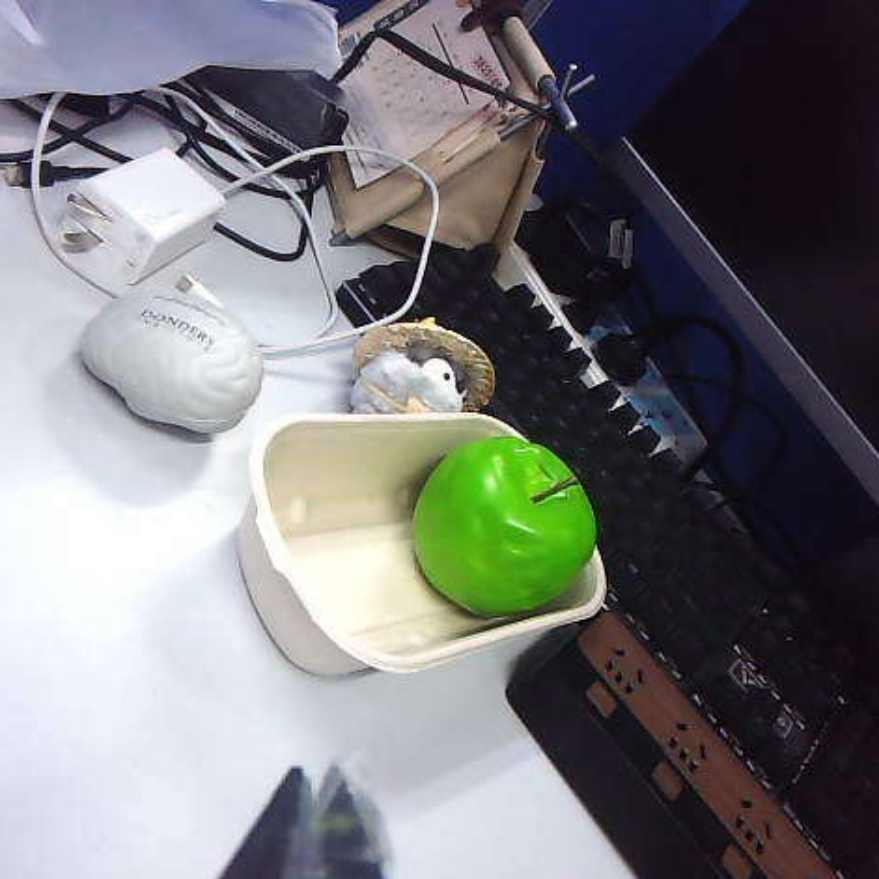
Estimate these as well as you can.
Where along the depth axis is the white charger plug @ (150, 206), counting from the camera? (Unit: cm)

Roughly 40 centimetres from the viewpoint.

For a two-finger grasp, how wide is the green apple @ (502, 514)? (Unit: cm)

8 centimetres wide.

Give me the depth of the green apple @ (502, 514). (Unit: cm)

About 36 centimetres.

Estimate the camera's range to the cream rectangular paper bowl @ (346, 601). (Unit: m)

0.37 metres or so.

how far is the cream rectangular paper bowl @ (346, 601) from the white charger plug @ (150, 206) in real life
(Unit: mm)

Around 207 millimetres.

